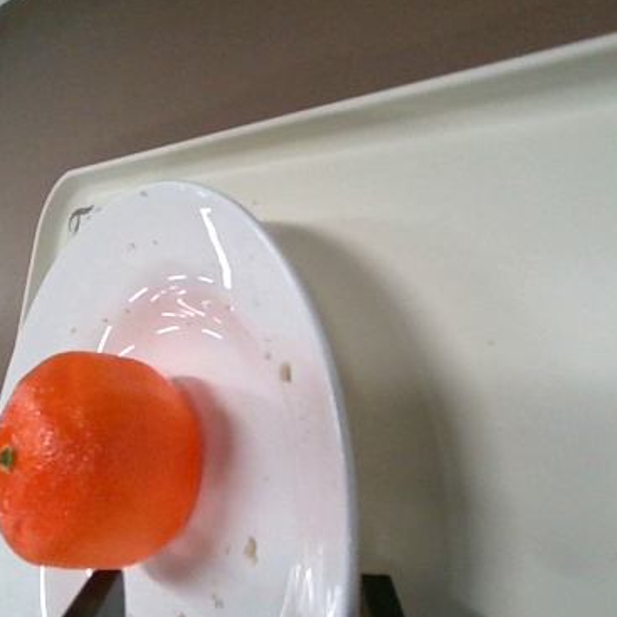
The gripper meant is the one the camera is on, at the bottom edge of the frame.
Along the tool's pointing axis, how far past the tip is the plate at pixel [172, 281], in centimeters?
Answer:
Approximately 7.2 cm.
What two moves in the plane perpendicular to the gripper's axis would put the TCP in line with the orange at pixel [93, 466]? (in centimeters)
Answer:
It's 4.4 cm left and 2.9 cm up.
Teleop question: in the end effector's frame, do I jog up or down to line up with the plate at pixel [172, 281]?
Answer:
Move up.
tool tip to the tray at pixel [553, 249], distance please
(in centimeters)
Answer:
The tray at pixel [553, 249] is 11.4 cm away.
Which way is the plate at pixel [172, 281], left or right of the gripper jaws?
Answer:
Confirmed: left.
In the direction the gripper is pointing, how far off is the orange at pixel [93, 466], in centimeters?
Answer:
Approx. 2.5 cm.
